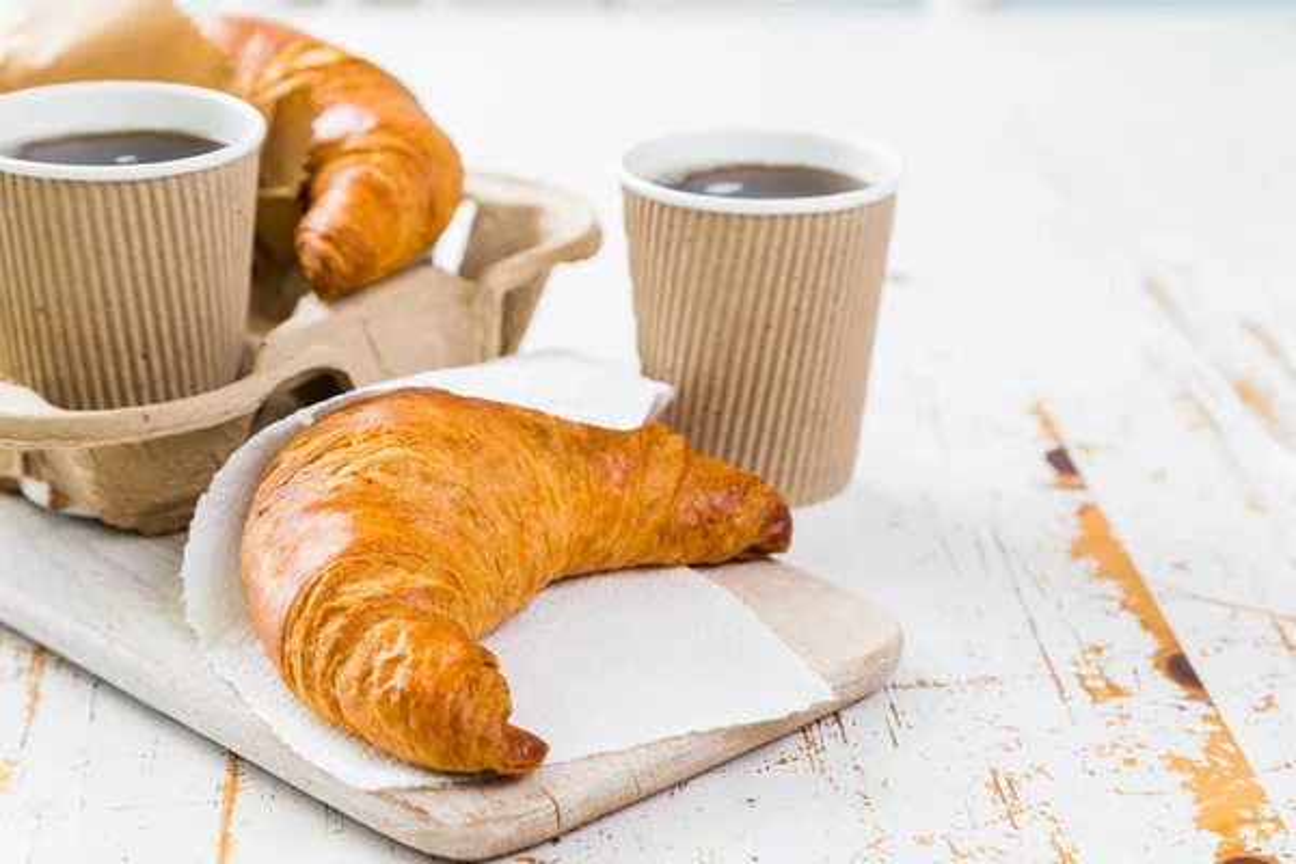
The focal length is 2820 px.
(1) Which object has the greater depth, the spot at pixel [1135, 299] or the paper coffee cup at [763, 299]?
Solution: the spot at pixel [1135, 299]
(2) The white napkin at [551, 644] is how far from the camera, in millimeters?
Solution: 695 millimeters
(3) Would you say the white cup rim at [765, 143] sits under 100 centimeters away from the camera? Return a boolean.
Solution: true
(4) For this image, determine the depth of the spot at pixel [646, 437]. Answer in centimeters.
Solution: 74 centimeters
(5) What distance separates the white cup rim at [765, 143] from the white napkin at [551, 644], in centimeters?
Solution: 18 centimeters
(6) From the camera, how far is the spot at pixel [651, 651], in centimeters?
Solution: 69 centimeters
